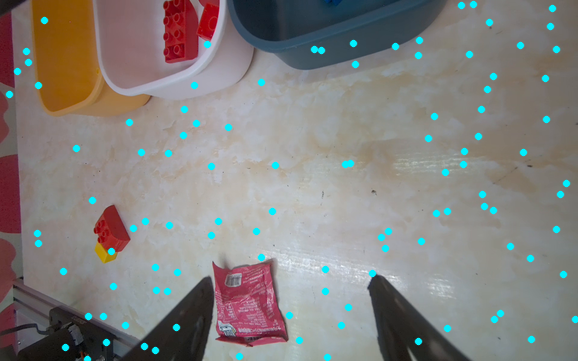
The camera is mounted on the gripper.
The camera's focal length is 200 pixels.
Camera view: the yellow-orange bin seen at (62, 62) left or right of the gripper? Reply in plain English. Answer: In the photo, the yellow-orange bin seen at (62, 62) is found to the left of the gripper.
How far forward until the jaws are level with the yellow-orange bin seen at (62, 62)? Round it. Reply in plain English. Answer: The axial distance from the jaws to the yellow-orange bin seen at (62, 62) is 27 cm.
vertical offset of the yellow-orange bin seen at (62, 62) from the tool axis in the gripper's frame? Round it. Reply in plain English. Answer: In gripper coordinates, the vertical delta from the gripper's pointing axis to the yellow-orange bin seen at (62, 62) is 9 cm up.
